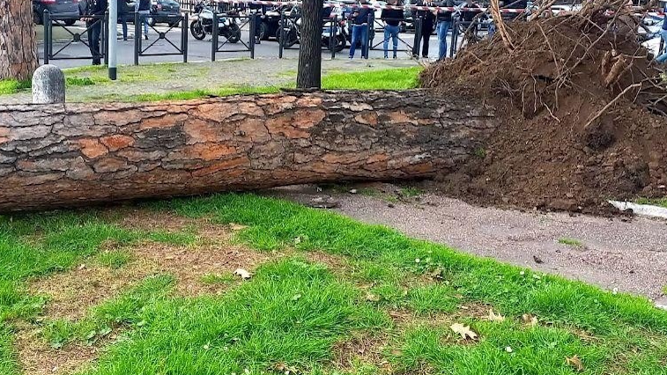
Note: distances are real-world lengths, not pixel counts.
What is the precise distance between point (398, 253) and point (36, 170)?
7.76ft

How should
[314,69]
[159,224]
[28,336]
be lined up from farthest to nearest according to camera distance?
[314,69] > [159,224] > [28,336]

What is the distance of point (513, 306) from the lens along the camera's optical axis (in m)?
4.14

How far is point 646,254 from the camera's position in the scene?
17.1 ft

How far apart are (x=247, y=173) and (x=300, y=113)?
0.65 meters

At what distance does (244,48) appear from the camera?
64.3 feet

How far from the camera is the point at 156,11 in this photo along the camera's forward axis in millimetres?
26021

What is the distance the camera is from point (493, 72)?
24.0ft

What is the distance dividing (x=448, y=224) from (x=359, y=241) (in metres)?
0.89

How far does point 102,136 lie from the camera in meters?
5.17

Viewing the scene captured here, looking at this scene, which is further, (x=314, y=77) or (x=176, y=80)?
(x=176, y=80)

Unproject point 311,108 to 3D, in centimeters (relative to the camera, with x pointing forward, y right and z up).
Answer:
(608, -18, 62)

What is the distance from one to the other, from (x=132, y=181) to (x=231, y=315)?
73.6 inches

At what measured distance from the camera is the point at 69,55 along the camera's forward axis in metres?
18.1

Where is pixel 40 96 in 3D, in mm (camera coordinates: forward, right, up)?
(7798, -3024, 938)

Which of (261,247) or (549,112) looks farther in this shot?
(549,112)

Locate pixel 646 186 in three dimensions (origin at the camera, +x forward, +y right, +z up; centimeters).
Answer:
(654, 252, 2)

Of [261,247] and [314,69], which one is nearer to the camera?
[261,247]

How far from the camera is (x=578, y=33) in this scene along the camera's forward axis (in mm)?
7481

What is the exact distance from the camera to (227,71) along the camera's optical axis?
570 inches

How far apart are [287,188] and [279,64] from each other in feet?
34.0

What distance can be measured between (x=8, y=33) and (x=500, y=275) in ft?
30.0

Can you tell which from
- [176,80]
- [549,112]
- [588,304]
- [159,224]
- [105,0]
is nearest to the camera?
[588,304]
